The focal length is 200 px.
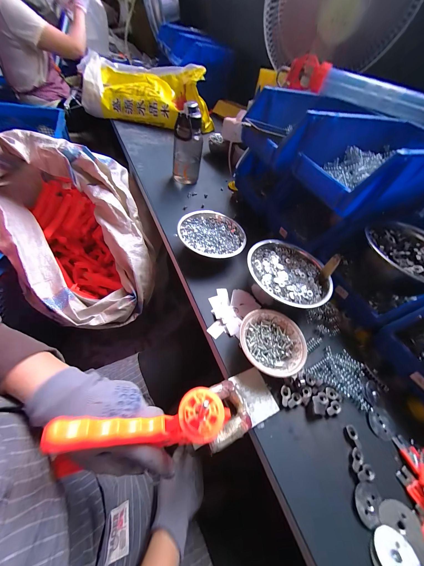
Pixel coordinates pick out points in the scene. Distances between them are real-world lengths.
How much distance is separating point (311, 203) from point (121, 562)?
77.9 centimetres

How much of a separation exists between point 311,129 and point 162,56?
166.9cm

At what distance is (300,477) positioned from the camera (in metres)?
0.291

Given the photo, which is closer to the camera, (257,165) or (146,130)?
(257,165)

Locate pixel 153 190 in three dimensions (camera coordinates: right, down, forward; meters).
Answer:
(-0.208, -0.332, 0.732)

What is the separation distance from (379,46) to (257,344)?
3.421 feet

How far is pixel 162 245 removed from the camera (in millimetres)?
783

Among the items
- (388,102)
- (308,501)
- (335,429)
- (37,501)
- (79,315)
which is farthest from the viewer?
(388,102)

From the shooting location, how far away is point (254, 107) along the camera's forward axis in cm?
58.1

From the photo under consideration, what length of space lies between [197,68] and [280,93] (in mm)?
625

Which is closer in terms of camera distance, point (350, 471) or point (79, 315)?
point (350, 471)

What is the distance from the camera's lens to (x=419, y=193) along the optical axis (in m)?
0.504

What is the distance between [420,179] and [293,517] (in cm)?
65.9

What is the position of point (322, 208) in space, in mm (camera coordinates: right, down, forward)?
(307, -208, 569)

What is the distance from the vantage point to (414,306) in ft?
1.213

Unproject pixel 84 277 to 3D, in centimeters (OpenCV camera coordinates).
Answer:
(-42.5, -1.8, 68.4)

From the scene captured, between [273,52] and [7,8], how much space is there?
3.718ft

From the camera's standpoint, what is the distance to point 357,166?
0.527m

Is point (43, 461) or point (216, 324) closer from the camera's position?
point (43, 461)

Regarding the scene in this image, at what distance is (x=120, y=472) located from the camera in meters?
0.220

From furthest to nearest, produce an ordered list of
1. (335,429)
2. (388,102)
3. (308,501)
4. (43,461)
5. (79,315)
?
(388,102), (79,315), (335,429), (308,501), (43,461)

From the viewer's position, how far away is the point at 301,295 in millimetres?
411

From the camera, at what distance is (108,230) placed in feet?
1.876
